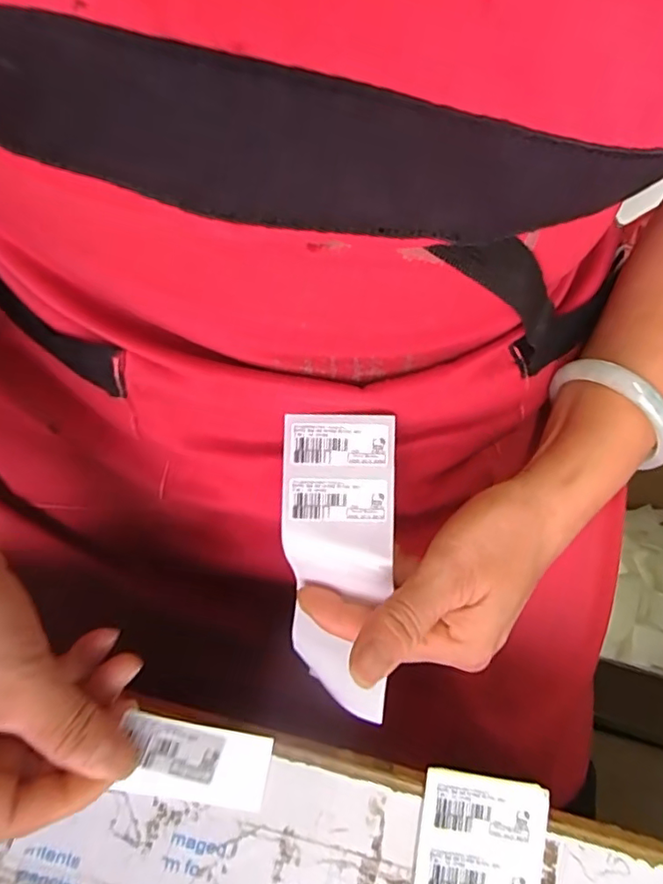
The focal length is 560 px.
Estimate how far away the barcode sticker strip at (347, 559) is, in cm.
26.9
